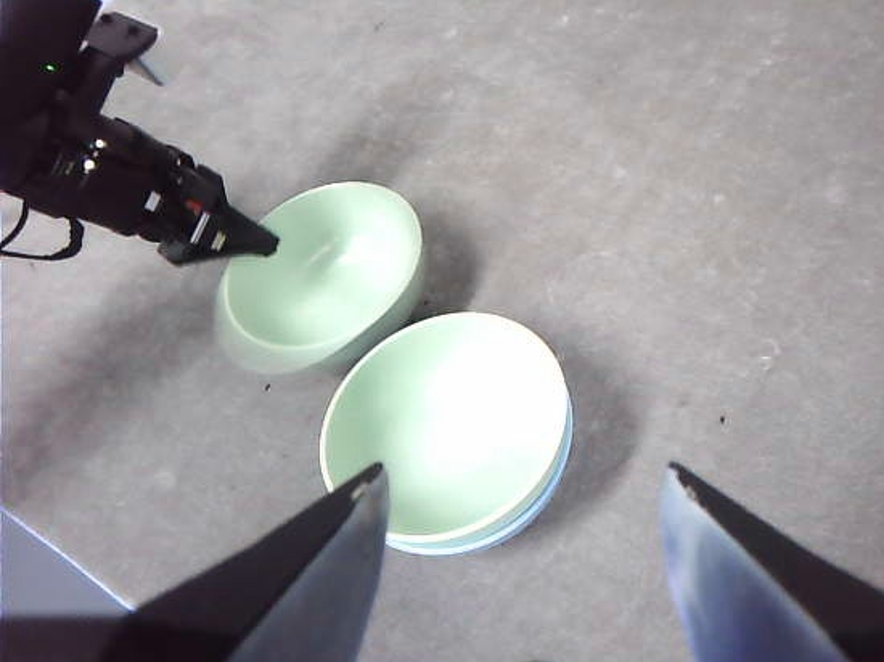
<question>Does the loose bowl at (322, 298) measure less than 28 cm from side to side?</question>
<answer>Yes.</answer>
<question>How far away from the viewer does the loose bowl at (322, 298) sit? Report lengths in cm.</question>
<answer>I'd say 52.7 cm.</answer>
